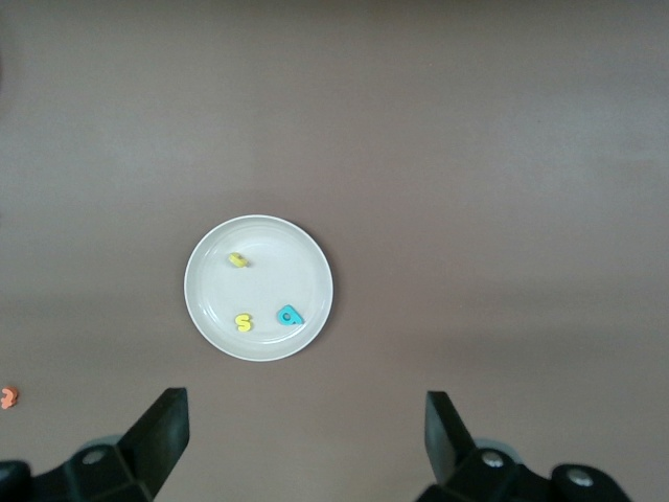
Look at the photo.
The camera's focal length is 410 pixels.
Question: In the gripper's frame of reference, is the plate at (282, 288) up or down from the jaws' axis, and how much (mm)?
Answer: Down: 35 mm

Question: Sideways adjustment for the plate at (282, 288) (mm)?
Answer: Left: 60 mm

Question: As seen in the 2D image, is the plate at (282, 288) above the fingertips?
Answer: Yes

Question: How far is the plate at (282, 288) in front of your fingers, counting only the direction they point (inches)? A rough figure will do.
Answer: 15 in

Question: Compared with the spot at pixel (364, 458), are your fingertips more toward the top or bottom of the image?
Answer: Top

